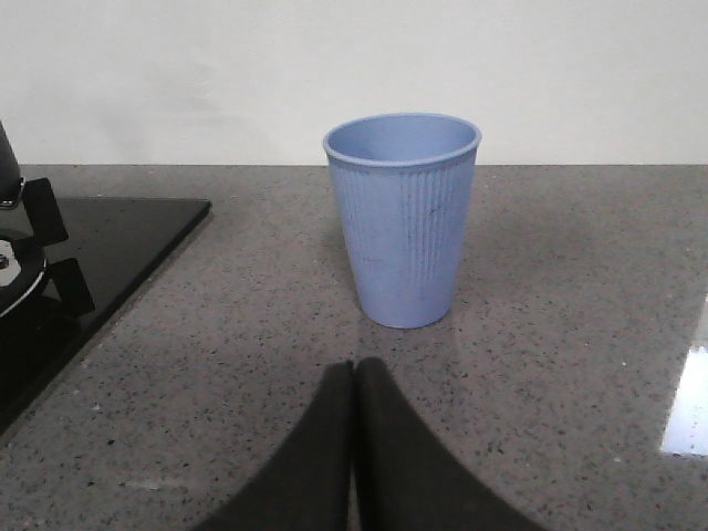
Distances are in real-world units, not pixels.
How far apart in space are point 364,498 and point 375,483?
23 millimetres

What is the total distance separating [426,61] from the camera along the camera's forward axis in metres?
0.495

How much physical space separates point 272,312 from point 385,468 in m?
0.268

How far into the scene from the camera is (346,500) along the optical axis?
0.067 meters

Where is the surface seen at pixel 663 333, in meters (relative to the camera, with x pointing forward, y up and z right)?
(0.297, -0.043, 0.166)

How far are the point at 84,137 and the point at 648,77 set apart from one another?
562mm

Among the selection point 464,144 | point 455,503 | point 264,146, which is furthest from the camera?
point 264,146

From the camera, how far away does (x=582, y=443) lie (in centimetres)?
23.8

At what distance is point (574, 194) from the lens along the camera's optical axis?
457 mm

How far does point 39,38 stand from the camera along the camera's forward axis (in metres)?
0.547

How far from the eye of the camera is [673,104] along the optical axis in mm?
472

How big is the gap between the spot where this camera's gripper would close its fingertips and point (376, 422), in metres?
0.030

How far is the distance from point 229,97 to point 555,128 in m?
0.316

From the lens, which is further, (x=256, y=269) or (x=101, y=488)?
(x=256, y=269)

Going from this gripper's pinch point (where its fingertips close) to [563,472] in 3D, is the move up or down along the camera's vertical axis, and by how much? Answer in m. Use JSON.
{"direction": "down", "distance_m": 0.058}

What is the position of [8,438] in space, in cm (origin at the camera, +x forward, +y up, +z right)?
(26.1, -8.8, -16.7)

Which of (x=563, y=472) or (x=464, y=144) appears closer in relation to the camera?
(x=563, y=472)

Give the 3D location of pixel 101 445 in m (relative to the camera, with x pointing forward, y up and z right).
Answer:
(0.254, -0.089, -0.119)

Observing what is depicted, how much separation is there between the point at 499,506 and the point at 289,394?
219mm

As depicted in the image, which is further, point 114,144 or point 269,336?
point 114,144

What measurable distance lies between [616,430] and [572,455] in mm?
26

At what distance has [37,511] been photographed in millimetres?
225

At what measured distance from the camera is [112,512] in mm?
222

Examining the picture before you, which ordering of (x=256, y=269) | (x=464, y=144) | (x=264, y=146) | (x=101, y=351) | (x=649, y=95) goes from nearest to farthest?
1. (x=464, y=144)
2. (x=101, y=351)
3. (x=256, y=269)
4. (x=649, y=95)
5. (x=264, y=146)

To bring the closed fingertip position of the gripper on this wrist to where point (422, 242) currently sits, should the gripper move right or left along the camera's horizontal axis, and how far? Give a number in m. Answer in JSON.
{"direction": "right", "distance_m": 0.032}

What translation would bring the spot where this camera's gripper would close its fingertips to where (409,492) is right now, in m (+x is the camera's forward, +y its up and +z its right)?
(-0.049, 0.002, 0.006)

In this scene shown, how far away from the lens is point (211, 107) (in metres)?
0.552
